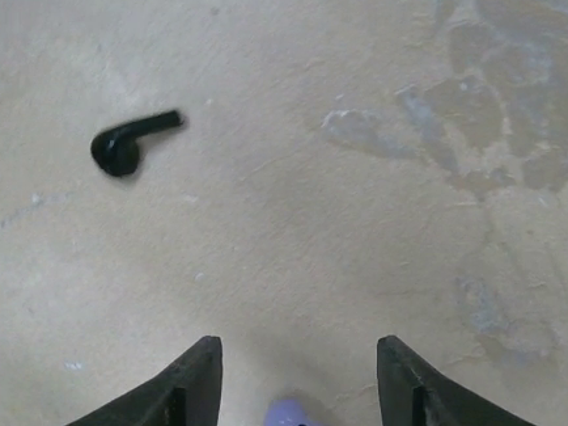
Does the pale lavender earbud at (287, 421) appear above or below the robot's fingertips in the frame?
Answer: Below
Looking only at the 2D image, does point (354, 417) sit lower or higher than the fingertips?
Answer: Lower
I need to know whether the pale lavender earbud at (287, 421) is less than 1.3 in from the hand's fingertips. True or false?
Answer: False
